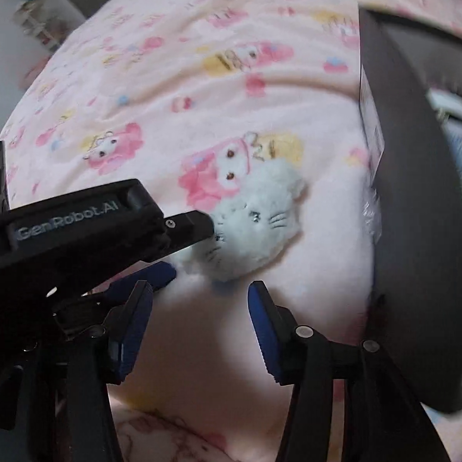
the white fluffy toy grasp width - 4.8 cm
max dimension of the white fluffy toy - 8.9 cm
farther item, the pink cartoon-print blanket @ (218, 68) vs the white fluffy toy - the pink cartoon-print blanket
